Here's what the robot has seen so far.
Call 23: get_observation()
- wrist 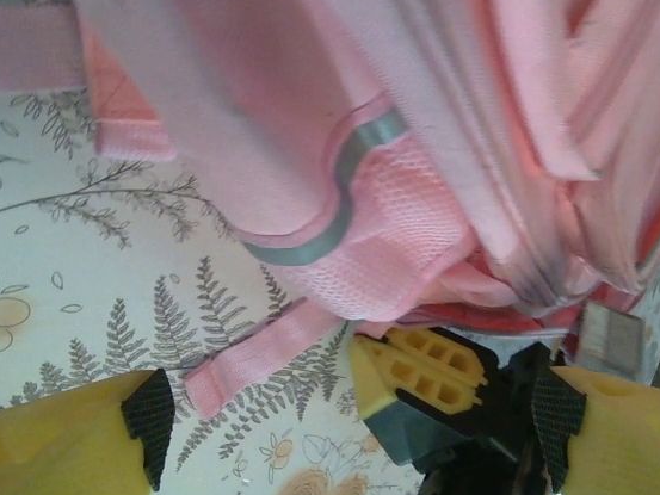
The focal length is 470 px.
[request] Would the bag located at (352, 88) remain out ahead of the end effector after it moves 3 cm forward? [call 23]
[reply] yes
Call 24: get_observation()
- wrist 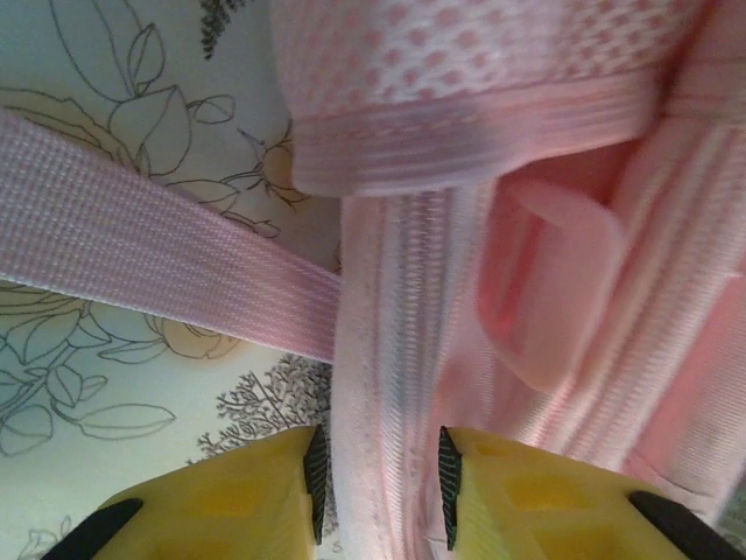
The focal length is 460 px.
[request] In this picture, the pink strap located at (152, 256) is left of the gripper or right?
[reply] left
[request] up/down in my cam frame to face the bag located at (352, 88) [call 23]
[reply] up
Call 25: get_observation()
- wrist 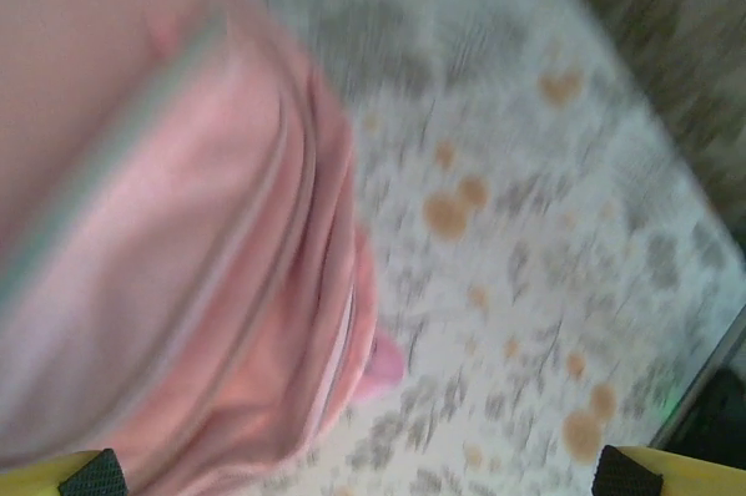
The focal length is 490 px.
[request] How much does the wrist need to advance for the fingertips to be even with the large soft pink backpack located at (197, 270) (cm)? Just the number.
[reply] 10.8
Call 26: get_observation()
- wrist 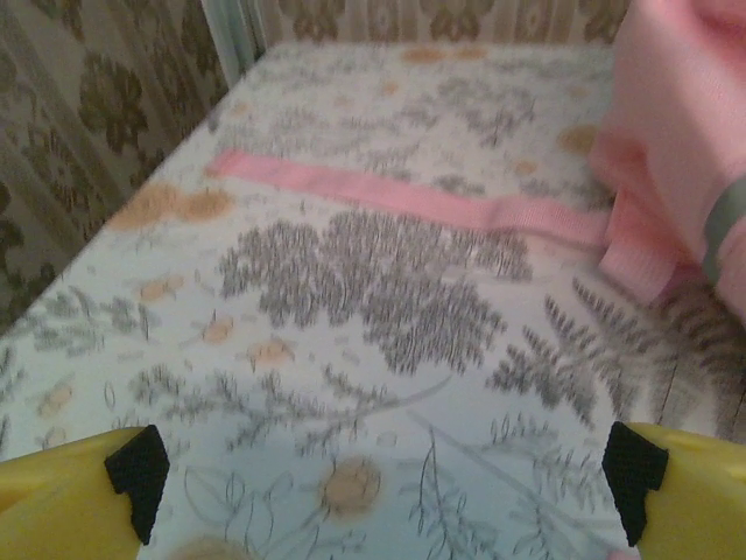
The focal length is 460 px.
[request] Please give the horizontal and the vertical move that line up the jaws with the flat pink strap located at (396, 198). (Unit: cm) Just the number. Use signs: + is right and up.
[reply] (0.9, 0.0)
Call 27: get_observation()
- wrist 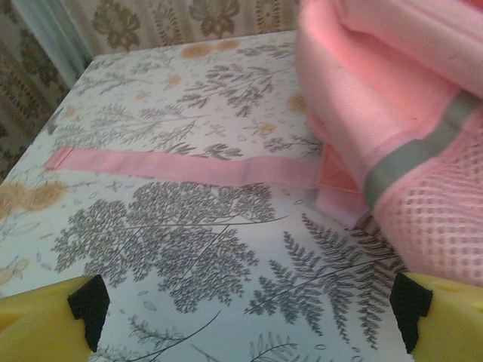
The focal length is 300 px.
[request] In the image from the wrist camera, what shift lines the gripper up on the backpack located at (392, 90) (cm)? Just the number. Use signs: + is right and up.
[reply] (6.2, 5.2)
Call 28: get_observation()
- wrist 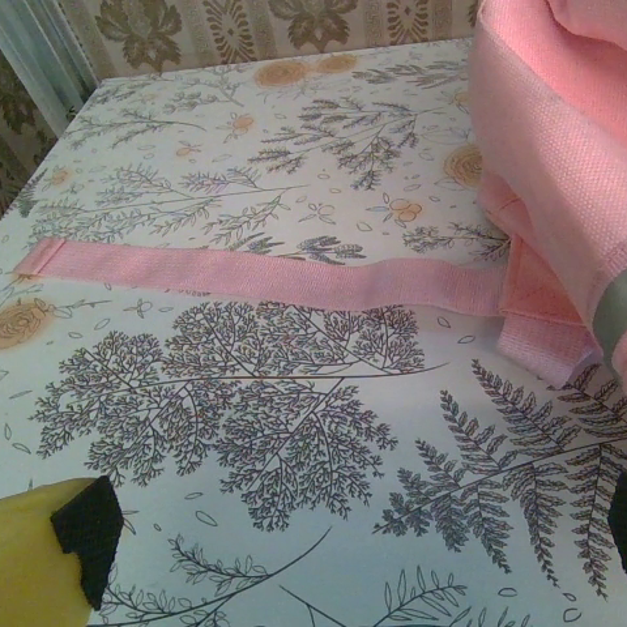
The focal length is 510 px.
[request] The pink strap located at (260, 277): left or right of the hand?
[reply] left
